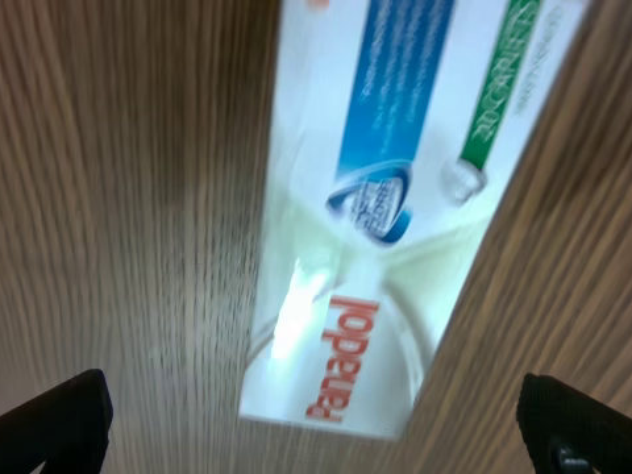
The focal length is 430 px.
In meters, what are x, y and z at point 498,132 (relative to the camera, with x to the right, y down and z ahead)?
(0.034, -0.019, 0.078)

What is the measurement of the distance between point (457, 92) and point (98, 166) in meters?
0.096

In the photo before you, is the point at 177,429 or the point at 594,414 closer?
the point at 594,414

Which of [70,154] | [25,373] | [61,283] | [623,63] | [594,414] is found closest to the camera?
[594,414]

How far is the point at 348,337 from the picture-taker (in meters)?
0.103

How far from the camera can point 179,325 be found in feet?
0.474

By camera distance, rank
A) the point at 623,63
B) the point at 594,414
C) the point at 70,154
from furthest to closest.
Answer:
the point at 70,154 > the point at 623,63 > the point at 594,414

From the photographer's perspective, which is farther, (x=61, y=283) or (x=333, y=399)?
(x=61, y=283)

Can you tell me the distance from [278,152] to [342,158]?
0.50 inches

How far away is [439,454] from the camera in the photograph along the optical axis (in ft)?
0.547

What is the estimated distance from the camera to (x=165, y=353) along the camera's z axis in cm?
15.1

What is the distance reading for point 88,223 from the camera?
0.418 ft

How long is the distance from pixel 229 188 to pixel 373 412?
7.3 centimetres

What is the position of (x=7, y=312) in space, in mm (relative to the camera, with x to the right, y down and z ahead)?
(-106, 26, 148)

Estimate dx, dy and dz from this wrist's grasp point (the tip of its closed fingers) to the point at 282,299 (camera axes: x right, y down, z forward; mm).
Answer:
(-10, -20, 5)

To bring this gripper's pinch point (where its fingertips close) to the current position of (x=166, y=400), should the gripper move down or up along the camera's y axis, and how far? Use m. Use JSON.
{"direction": "down", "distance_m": 0.028}

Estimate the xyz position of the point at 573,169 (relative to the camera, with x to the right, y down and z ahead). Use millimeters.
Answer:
(66, -17, 107)

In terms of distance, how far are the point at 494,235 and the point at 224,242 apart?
77 millimetres

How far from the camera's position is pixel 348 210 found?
0.087 meters

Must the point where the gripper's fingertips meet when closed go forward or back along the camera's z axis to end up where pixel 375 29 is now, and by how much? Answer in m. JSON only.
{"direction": "back", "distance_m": 0.024}

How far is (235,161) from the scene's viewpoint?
0.114 meters

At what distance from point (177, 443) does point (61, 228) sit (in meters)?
0.100

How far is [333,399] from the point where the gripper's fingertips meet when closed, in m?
0.023

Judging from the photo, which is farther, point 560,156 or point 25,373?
point 25,373

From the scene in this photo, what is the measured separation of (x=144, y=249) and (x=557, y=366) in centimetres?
13.9

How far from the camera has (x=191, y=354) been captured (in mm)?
150

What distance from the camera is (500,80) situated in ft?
0.242
